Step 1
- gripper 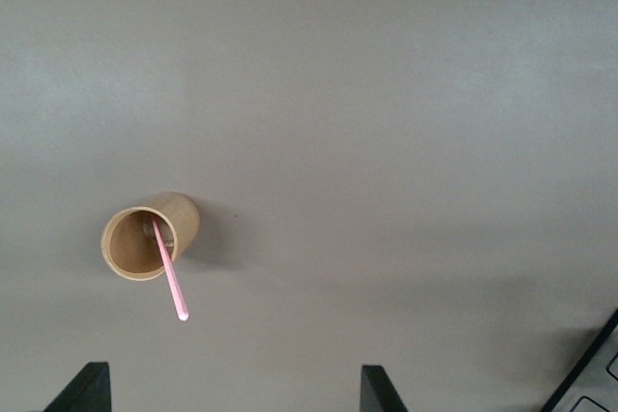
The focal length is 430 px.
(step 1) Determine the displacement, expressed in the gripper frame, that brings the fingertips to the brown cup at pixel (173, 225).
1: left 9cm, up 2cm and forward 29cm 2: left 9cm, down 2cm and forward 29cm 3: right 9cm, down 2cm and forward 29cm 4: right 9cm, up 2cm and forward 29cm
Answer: 1
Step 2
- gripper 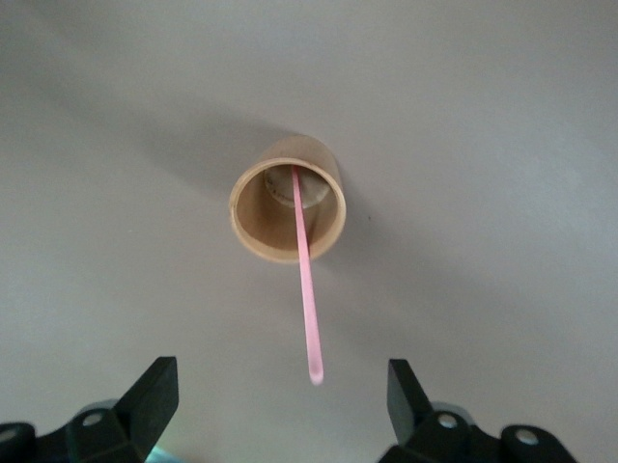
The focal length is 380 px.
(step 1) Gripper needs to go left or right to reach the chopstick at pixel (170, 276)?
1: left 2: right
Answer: 1
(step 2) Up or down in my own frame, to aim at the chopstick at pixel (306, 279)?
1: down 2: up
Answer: 2
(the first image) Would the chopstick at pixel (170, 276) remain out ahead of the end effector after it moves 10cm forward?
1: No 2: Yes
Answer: 2
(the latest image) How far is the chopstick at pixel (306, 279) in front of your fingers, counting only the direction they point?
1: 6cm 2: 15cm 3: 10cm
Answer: 3
